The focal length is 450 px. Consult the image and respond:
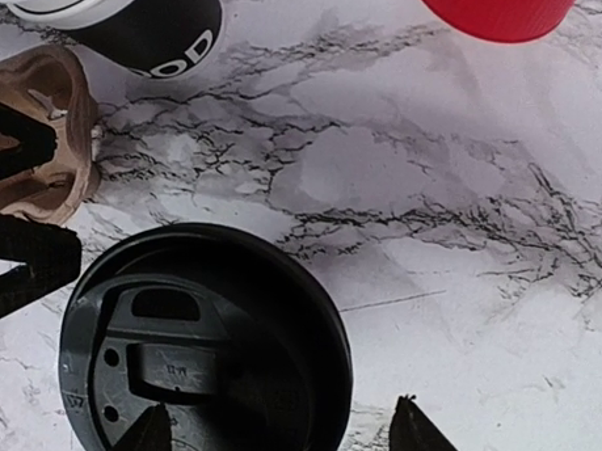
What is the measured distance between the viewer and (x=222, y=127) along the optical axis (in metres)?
0.239

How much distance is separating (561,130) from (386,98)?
3.91 inches

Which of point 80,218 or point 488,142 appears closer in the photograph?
point 488,142

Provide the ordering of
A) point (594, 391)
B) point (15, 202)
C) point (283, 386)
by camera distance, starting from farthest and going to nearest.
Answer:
point (15, 202) > point (594, 391) > point (283, 386)

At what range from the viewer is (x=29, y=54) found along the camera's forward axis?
0.683 feet

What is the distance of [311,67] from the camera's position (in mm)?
235

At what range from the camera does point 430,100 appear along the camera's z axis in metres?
0.225

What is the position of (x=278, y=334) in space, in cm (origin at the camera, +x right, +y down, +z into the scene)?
(-0.5, 2.3, 9.4)

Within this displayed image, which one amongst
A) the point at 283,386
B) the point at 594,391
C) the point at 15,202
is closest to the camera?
the point at 283,386

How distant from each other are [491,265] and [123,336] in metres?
0.179

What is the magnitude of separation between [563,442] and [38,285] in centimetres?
25.8

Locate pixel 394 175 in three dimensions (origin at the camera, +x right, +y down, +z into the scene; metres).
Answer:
(0.047, -0.025, 0.225)

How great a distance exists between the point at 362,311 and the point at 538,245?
0.098 meters

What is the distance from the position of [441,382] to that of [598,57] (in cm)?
20.3

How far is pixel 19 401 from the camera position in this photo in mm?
246

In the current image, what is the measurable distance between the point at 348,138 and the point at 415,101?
0.134 ft

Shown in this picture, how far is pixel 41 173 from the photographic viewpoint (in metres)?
0.250

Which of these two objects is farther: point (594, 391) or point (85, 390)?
point (594, 391)

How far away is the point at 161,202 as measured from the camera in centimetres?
24.1

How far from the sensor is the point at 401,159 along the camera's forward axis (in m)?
0.225

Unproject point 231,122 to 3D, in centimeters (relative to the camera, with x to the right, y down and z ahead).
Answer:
(-3.7, -5.6, 23.8)

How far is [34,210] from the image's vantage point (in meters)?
0.208
